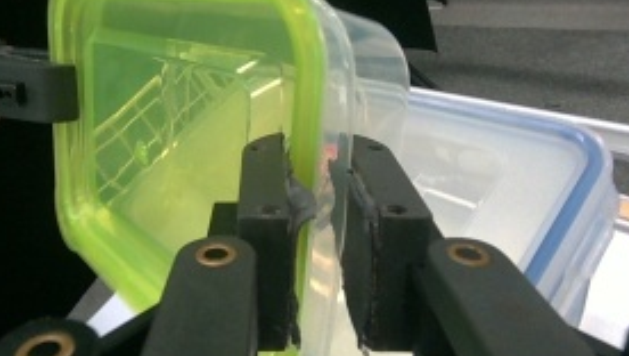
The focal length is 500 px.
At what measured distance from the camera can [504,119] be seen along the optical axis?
207 millimetres

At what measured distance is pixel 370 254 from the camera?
0.079 m

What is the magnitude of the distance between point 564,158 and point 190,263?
155 millimetres

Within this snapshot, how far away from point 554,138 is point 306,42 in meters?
0.132

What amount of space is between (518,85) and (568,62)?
0.501ft

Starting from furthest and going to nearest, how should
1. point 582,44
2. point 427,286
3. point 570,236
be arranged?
1. point 582,44
2. point 570,236
3. point 427,286

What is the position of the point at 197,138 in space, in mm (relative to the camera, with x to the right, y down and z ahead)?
(-43, -15, 178)

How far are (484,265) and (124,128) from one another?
0.535 ft

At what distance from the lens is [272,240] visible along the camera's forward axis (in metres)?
0.076

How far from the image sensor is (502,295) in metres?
0.064

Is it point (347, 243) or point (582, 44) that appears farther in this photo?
point (582, 44)

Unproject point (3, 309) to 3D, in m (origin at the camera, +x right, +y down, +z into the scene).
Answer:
(-0.725, 0.307, 1.103)

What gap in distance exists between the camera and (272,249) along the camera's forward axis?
0.077m

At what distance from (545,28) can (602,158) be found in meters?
1.645

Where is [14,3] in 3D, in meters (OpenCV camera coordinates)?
(-0.632, -0.367, 0.967)

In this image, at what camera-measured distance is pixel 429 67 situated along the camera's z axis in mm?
1700

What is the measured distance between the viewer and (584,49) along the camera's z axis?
149.4 cm

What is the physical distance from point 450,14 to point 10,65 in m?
1.866

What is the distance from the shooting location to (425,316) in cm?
7.5

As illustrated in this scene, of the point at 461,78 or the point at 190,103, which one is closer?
the point at 190,103

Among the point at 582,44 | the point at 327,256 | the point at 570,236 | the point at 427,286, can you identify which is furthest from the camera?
the point at 582,44

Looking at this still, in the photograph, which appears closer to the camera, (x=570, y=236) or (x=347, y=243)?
(x=347, y=243)

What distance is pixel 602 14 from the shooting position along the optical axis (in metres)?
1.562
